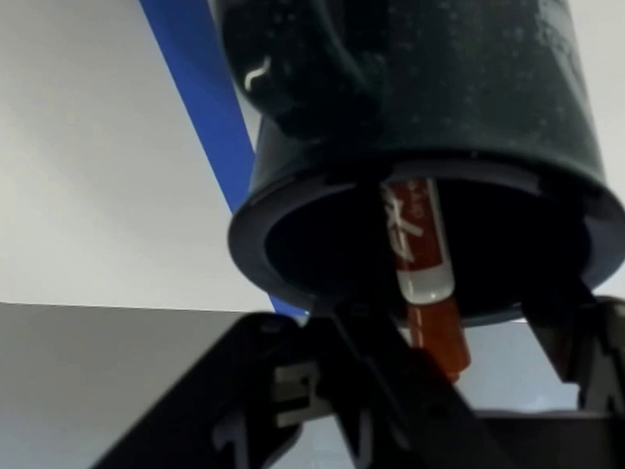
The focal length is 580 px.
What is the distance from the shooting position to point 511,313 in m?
0.178

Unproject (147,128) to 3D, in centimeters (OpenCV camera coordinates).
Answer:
(-7.3, -4.7, 26.2)

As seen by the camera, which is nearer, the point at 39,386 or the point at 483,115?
the point at 483,115

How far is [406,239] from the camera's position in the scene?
0.552 feet

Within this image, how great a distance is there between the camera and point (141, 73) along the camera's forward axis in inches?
9.11

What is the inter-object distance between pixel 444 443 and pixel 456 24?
94mm

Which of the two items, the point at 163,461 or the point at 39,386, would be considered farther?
the point at 39,386

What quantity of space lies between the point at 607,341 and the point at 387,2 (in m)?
0.090

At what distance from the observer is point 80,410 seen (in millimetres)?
1086

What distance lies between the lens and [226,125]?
0.255 meters

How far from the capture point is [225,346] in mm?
113

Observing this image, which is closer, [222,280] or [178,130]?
[178,130]

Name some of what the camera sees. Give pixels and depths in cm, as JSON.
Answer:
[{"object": "marker", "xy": [422, 250], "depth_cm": 16.8}]

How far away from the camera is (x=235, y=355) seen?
109mm

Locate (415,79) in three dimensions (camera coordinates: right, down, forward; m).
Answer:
(0.022, -0.033, 0.123)

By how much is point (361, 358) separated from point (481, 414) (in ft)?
0.073

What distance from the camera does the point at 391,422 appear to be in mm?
88

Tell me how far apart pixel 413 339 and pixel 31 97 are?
7.47 inches
